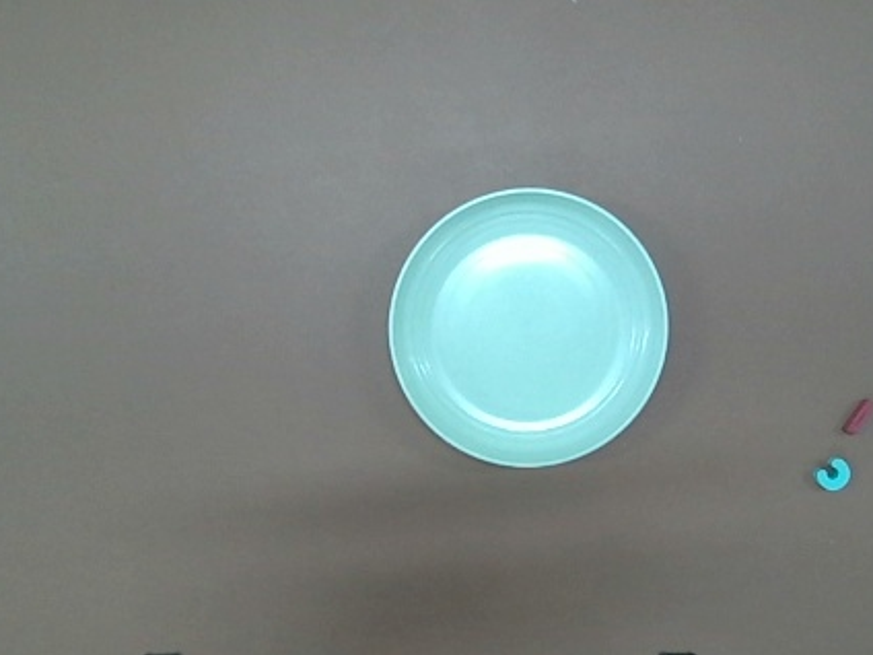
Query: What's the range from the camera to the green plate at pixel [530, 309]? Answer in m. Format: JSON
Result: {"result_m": 0.583}
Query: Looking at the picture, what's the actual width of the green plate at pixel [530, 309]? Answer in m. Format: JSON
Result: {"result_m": 0.196}
